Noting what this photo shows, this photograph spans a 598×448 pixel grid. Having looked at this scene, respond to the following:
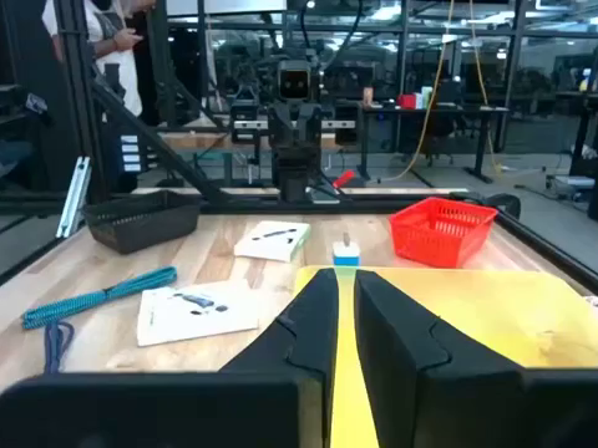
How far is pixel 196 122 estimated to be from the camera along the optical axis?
1978mm

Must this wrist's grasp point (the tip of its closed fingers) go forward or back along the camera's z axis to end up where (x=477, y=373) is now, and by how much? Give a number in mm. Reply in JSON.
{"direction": "back", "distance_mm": 53}

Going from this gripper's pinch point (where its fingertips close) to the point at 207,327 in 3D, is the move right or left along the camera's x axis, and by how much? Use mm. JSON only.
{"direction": "left", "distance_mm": 108}

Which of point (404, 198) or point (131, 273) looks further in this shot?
point (404, 198)

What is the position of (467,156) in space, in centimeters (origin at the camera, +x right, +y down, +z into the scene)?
(189.8, -76.2, 446.4)

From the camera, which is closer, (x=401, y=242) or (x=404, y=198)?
(x=401, y=242)

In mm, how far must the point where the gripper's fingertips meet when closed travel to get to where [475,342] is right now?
45

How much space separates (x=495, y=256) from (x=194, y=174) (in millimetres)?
511

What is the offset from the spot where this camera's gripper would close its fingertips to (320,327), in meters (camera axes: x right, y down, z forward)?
(-0.011, 0.001, -0.037)

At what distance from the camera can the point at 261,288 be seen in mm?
497

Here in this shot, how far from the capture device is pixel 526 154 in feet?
14.545

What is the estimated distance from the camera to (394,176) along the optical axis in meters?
4.085

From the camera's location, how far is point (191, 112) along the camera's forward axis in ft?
6.897

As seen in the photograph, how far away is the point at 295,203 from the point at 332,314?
67.3 centimetres

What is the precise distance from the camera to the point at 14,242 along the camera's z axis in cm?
268.1

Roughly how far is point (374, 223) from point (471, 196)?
0.766 feet

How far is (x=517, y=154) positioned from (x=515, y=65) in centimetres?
97.3

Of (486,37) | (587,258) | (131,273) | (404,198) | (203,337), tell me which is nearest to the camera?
(203,337)

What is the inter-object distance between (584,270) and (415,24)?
414.3 centimetres

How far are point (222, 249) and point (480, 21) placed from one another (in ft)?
14.658

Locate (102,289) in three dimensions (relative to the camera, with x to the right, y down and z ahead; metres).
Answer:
(-0.237, 0.079, 0.496)

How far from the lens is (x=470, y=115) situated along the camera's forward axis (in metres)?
4.021

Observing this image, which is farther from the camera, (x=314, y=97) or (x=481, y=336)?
(x=314, y=97)

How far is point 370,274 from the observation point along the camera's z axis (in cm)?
10.3

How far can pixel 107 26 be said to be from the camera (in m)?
1.860

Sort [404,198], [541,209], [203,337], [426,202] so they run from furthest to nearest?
[541,209] > [404,198] > [426,202] > [203,337]

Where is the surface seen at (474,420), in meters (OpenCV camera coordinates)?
(0.020, 0.023, 0.046)
